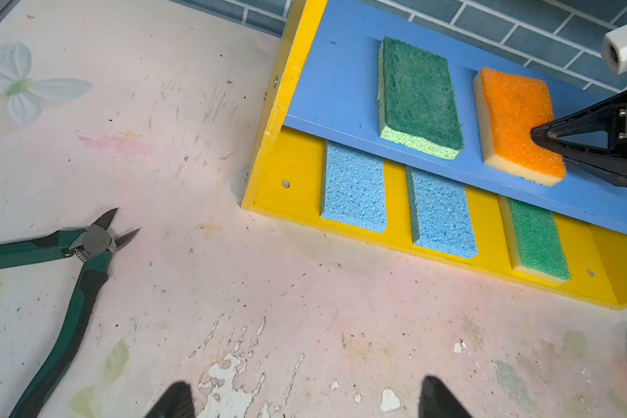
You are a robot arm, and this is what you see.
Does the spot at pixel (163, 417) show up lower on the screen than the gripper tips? yes
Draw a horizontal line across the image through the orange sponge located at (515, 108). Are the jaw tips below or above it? below
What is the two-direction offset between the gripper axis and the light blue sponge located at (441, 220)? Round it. right by 17 cm, down by 16 cm
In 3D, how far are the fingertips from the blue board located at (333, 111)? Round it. 25 cm
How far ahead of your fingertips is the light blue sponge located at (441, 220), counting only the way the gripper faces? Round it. 32 cm
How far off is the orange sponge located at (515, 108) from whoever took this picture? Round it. 36 cm
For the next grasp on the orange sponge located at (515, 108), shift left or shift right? right
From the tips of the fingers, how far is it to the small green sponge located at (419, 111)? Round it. 27 cm
